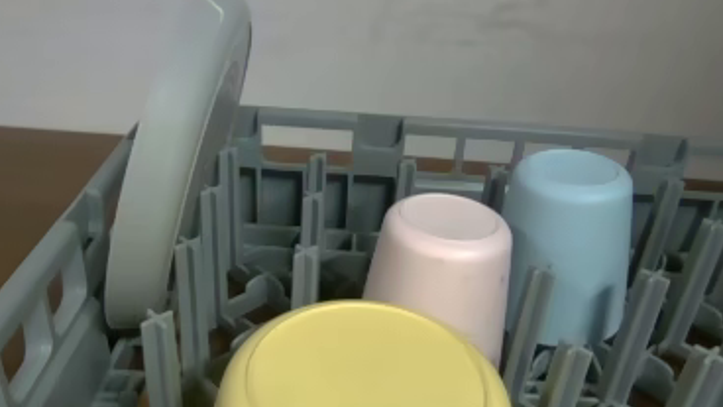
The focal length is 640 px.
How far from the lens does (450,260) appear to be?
0.879ft

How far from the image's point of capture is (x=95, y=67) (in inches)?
23.51

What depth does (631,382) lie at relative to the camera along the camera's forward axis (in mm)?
324

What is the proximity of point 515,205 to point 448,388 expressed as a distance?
0.14m

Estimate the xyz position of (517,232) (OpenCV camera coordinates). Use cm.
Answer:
(7.8, 1.5, 32.2)

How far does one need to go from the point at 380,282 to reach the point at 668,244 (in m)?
0.28

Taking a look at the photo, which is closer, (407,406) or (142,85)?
(407,406)

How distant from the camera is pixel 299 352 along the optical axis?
0.22 m

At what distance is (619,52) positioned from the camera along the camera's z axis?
0.59m

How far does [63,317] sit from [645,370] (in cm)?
29.9

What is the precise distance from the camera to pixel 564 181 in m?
0.31

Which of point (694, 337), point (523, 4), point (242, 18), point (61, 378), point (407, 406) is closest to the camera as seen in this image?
point (407, 406)

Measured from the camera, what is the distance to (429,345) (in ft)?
0.74

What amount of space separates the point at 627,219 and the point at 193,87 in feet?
0.71

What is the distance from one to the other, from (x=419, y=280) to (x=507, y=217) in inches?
3.27

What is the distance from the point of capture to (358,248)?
0.44 meters

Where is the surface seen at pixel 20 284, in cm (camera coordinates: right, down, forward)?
(-13.1, 3.1, 23.7)

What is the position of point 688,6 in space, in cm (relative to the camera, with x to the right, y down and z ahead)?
(28.4, -17.0, 56.9)

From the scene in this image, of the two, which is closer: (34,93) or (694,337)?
(694,337)

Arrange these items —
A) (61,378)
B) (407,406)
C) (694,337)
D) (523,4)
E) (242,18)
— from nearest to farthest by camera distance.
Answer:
(407,406) < (61,378) < (242,18) < (694,337) < (523,4)

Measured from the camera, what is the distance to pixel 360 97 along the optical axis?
609 millimetres

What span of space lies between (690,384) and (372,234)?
23.8 centimetres

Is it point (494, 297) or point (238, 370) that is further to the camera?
point (494, 297)
